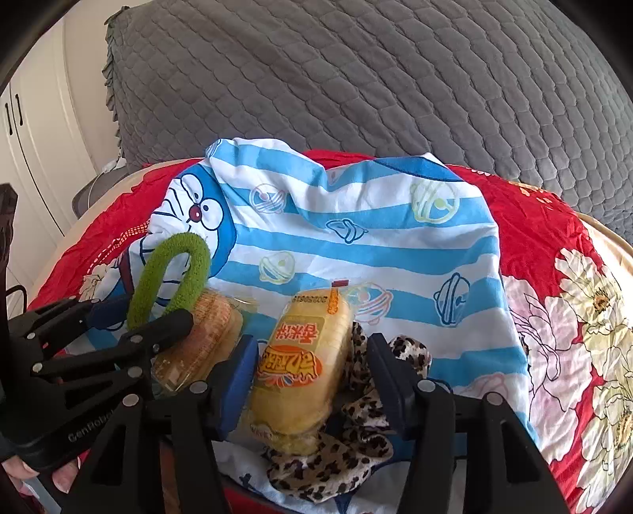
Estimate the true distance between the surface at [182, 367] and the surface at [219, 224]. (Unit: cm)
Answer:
16.0 cm
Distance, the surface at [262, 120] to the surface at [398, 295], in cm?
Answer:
42.2 cm
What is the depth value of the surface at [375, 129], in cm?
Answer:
35.9 cm
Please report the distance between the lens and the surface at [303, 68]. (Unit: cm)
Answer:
30.8 cm
